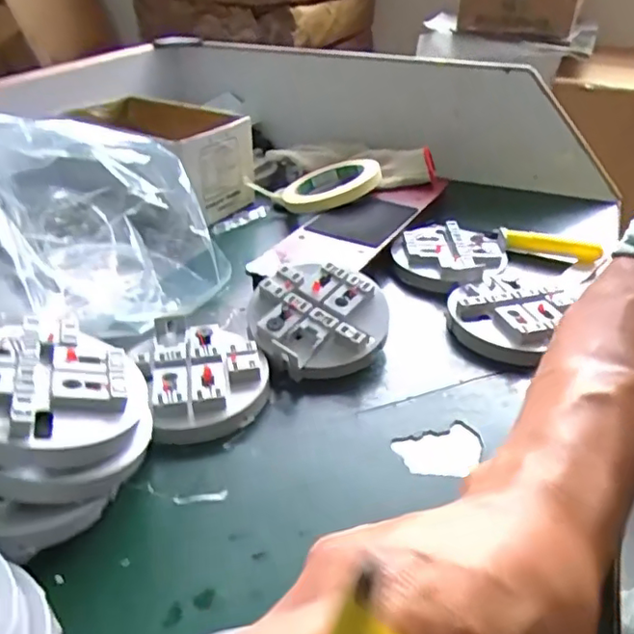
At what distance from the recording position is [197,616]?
27.6cm

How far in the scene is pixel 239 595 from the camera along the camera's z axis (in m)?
0.287

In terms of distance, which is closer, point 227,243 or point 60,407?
point 60,407

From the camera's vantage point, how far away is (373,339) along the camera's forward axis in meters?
0.426

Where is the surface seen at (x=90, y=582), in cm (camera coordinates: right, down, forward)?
(-10.9, 12.8, 29.1)

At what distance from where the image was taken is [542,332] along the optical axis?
0.436 meters

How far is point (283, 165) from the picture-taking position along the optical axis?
2.329 ft

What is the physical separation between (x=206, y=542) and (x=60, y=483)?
7.9cm

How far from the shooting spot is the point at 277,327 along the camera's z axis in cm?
42.8

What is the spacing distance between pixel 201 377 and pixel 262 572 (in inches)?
5.36

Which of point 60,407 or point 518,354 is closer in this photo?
point 60,407

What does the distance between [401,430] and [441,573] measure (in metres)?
0.218

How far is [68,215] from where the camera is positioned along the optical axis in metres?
0.562

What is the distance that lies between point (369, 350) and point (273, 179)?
1.199 feet

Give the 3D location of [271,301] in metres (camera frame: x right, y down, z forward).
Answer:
(-0.034, -0.012, 0.449)

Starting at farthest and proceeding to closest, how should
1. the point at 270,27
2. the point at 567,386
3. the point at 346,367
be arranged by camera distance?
the point at 270,27
the point at 346,367
the point at 567,386

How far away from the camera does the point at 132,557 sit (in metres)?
0.302

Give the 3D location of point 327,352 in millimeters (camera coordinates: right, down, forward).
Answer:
(7, 24, 417)

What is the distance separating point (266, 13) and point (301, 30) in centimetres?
13.2

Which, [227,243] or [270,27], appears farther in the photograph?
[270,27]

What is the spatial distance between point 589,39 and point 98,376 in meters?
1.562

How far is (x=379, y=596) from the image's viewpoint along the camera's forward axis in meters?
0.153

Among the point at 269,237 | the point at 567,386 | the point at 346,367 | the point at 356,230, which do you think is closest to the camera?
the point at 567,386
